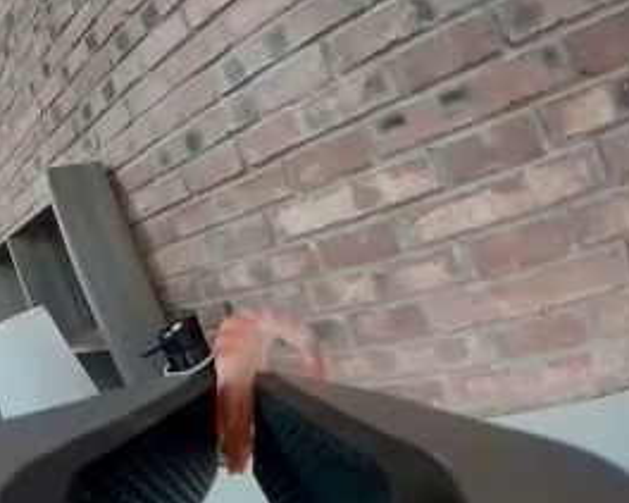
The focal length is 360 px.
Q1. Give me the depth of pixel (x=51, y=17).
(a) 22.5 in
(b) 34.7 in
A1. (a)

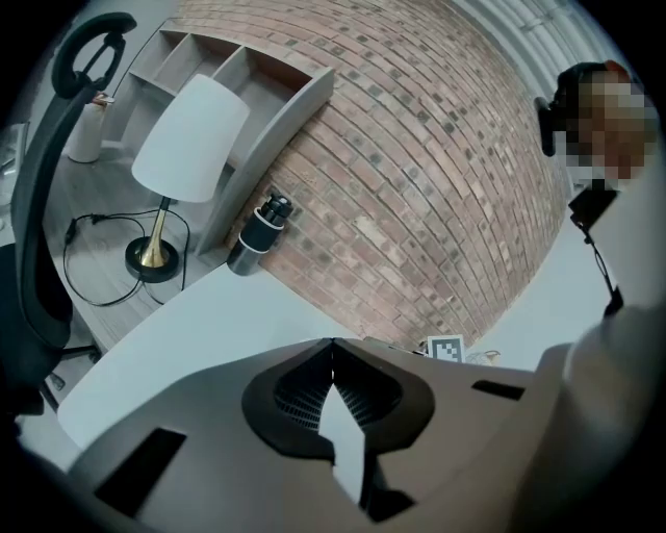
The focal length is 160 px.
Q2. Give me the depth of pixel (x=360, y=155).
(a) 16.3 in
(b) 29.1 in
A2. (a)

